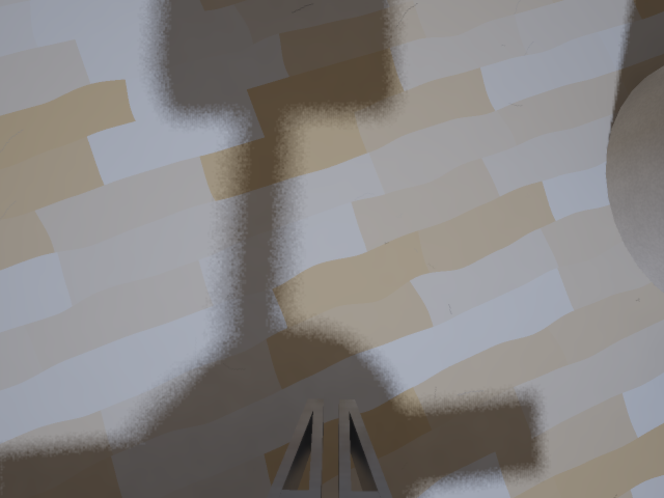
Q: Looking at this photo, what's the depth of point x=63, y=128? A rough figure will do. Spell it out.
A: five inches
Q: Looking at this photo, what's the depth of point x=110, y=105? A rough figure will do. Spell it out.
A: five inches
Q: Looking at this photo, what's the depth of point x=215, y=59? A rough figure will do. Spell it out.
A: five inches
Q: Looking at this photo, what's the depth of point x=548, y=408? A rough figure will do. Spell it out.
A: six inches
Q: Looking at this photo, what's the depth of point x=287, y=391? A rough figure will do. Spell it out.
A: five inches
